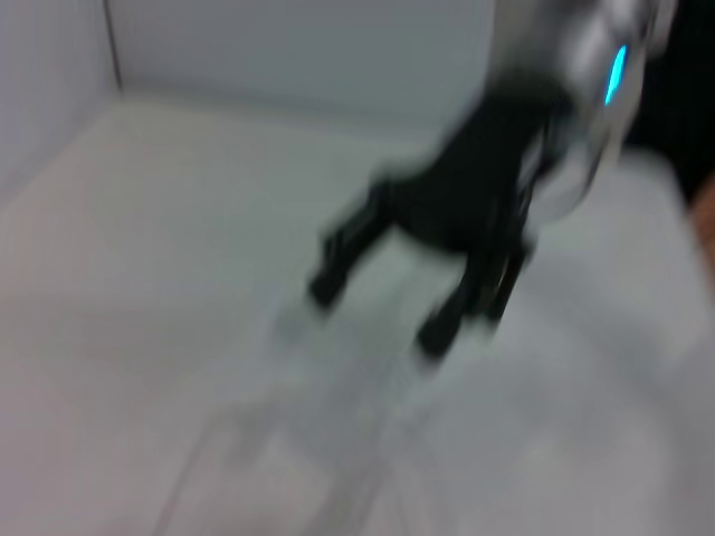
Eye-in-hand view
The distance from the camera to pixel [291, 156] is 73.5 cm.
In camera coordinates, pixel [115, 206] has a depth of 62.6 cm.
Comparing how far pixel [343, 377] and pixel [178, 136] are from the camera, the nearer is pixel [343, 377].
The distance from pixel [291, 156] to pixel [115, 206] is 19.7 cm.
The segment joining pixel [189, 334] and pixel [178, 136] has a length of 34.1 cm.
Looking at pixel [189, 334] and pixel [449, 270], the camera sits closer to pixel [189, 334].
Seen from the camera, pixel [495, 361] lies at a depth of 51.1 cm.
